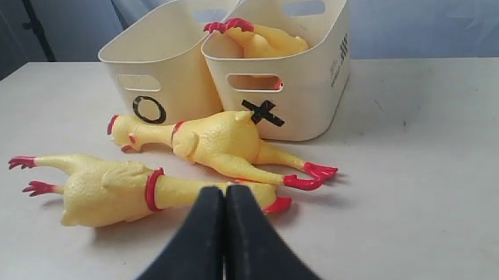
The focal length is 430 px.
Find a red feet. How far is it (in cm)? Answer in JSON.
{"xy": [18, 161], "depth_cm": 57.1}
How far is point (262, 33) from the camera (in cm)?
64.9
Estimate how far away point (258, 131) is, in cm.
62.2
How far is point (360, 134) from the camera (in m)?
0.59
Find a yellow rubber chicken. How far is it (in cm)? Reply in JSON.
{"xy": [222, 141], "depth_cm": 54.6}
